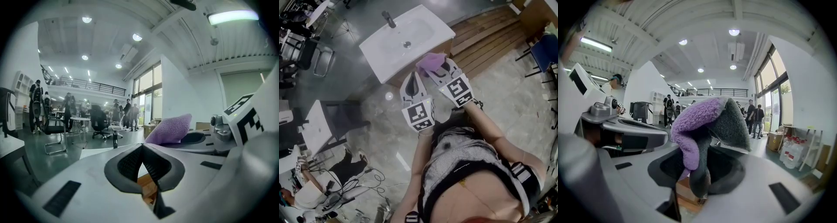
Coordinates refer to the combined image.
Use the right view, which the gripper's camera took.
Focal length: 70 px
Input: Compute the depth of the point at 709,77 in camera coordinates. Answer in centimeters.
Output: 575.1
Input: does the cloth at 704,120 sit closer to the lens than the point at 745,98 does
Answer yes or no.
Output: yes
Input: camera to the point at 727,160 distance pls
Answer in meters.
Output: 0.055
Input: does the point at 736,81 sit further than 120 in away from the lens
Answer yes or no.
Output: yes
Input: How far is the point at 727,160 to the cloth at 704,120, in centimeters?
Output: 4.9
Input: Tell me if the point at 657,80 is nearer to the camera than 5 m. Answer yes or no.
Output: yes
